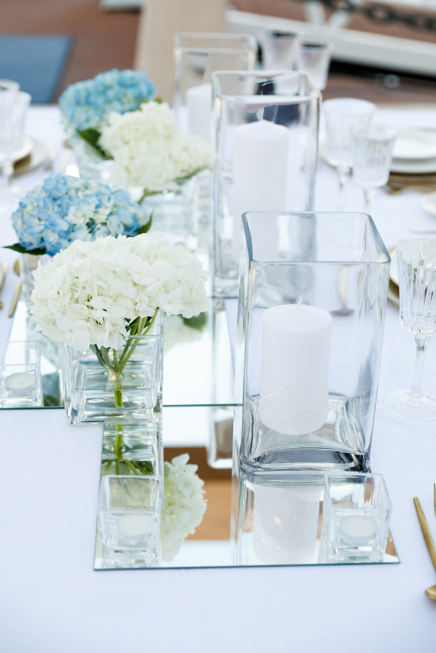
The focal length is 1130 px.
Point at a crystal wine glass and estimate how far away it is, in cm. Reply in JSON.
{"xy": [343, 129], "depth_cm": 166.6}
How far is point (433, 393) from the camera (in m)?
1.347
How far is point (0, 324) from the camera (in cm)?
145.8
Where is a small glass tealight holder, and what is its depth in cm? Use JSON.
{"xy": [355, 518], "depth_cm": 113.1}
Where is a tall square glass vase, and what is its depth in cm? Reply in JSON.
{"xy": [308, 339], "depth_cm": 118.3}
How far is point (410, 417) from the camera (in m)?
1.302
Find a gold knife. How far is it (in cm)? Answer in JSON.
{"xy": [15, 299], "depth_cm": 150.6}
